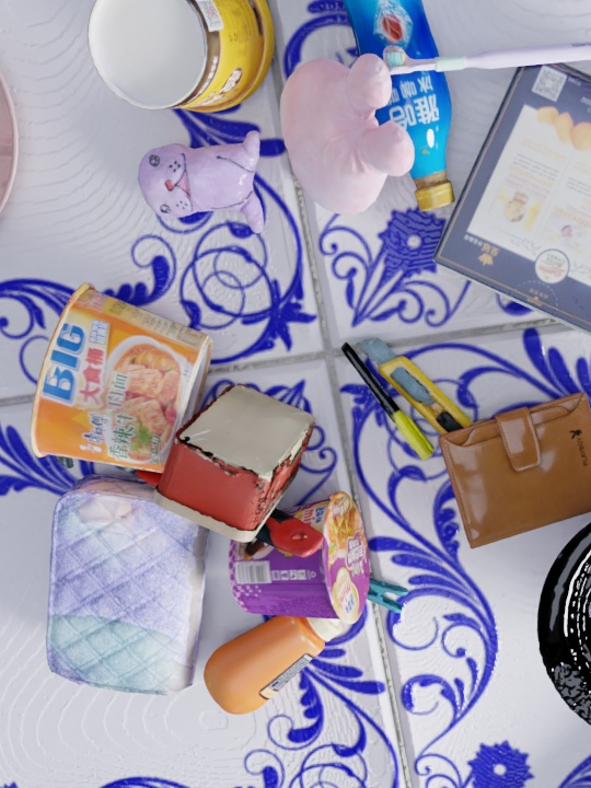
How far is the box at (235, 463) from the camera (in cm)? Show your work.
Edges: (263, 393), (204, 527)
True size ≈ 11.9 cm
Size in pixels = √((263 − 204)² + (527 − 393)²) = 146 px
Focal length ≈ 1000 px
Distance = focal length × true size ÷ size in pixels = 1000 × 11.9 ÷ 146 = 81.5 cm
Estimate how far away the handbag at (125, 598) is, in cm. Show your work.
Edges: (123, 476), (123, 691)
True size ≈ 19.5 cm
Size in pixels = 691 − 476 = 215 px
Distance = focal length × true size ÷ size in pixels = 1000 × 19.5 ÷ 215 = 90.7 cm
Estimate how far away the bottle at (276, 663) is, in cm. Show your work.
Edges: (225, 712), (328, 619)
True size ≈ 12.6 cm
Size in pixels = √((328 − 225)² + (712 − 619)²) = 139 px
Distance = focal length × true size ÷ size in pixels = 1000 × 12.6 ÷ 139 = 90.6 cm
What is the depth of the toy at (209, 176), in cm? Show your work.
Edges: (137, 178), (254, 178)
True size ≈ 9.8 cm
Size in pixels = 254 − 137 = 117 px
Distance = focal length × true size ÷ size in pixels = 1000 × 9.8 ÷ 117 = 83.8 cm
